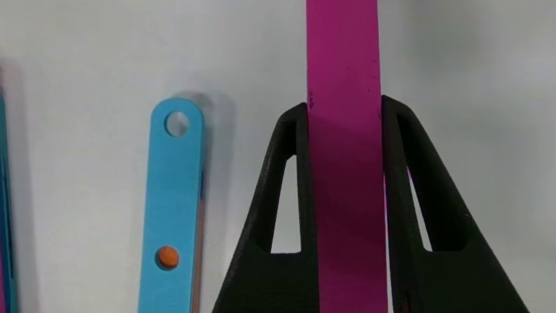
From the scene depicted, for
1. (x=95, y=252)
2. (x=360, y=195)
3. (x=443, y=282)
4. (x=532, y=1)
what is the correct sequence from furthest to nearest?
(x=95, y=252) > (x=532, y=1) > (x=360, y=195) > (x=443, y=282)

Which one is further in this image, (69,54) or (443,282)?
(69,54)

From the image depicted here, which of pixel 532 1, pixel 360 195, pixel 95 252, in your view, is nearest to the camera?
pixel 360 195

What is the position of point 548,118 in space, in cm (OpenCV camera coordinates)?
(10.0, -1.4, 15.7)

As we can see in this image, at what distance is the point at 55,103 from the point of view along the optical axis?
0.187 meters

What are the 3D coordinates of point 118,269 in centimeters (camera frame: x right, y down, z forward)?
(-6.3, 4.5, 18.4)

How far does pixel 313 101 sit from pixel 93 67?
0.356 feet

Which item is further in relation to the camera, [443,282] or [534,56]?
[534,56]

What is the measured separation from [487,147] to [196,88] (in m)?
0.114

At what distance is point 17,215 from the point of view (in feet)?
0.625

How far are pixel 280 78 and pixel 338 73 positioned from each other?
0.184ft

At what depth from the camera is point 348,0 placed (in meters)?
0.119

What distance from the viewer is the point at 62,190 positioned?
7.37 inches

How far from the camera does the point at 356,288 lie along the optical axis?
119 mm

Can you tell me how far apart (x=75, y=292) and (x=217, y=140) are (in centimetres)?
8.5

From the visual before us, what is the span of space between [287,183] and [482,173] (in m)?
0.074

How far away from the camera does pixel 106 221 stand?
185 mm

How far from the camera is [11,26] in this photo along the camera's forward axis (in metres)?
0.189

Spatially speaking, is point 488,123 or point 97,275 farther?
point 97,275

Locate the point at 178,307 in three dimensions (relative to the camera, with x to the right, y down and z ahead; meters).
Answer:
(-0.036, 0.055, 0.168)

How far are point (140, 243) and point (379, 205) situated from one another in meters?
0.106

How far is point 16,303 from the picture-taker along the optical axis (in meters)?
0.191

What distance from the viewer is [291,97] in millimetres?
172
